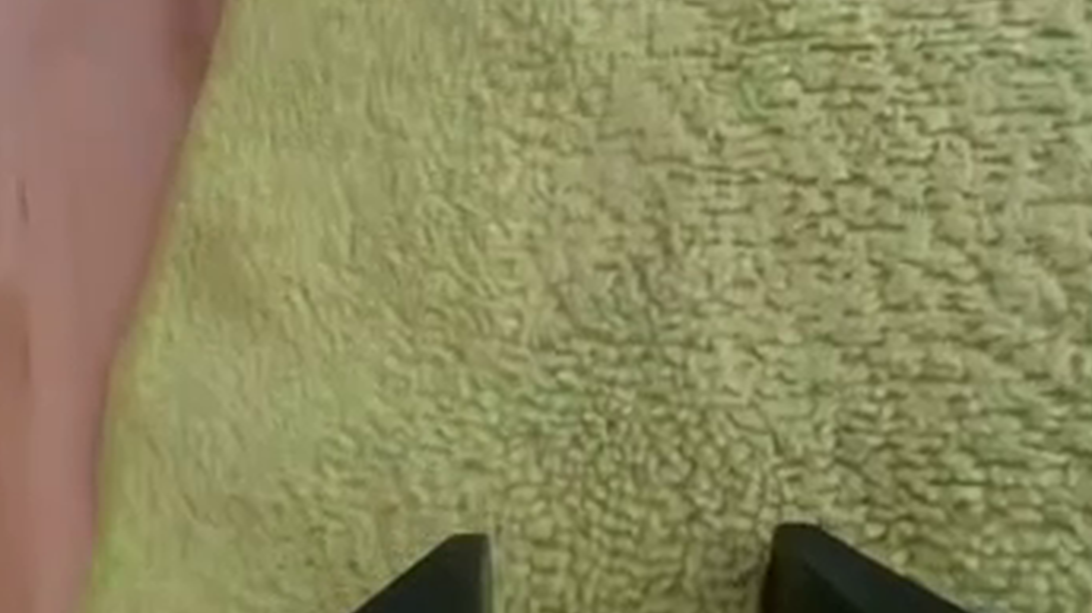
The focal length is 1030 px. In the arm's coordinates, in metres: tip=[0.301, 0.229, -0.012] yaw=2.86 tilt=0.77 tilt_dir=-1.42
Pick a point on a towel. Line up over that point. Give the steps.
Towel: at (906, 185)
Spot straight below the gripper: (635, 575)
Offset right in the image ~ 0.031 m
Offset up in the image ~ 0.040 m
Image right, in the arm's axes = (cos(yaw), sin(yaw)) = (cos(2.86), sin(2.86)) = (-0.961, 0.278)
Image up, in the arm's axes = (-sin(yaw), cos(yaw)) = (-0.278, -0.961)
Move = offset right * image right + offset up * image up = 0.031 * (-0.961, 0.278) + 0.040 * (-0.278, -0.961) = (-0.041, -0.030) m
Goal = tip + move = (0.301, 0.229) + (-0.041, -0.030) = (0.260, 0.199) m
Distance to move = sqrt((-0.041)**2 + (-0.030)**2) = 0.051 m
Already lined up (within 0.02 m)? 0.051 >= 0.02, so no
